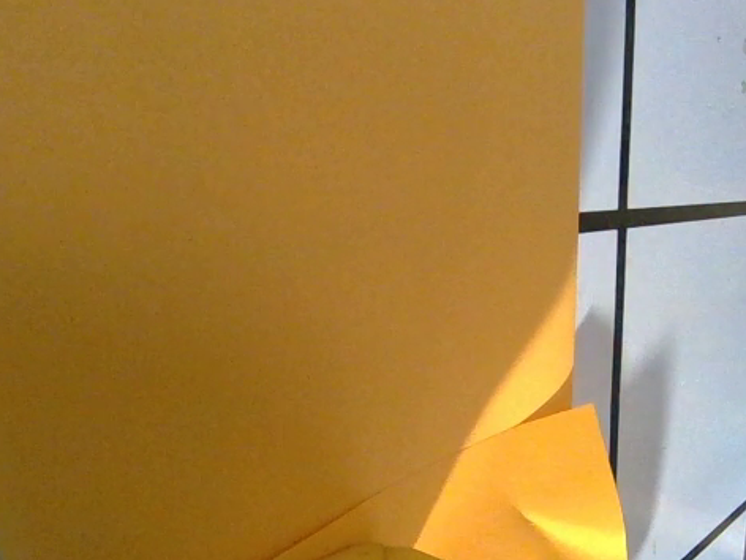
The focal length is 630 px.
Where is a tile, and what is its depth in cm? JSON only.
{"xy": [697, 276], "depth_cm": 16.1}
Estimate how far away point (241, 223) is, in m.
0.072
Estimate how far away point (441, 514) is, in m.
0.103
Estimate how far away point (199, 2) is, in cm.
6.5
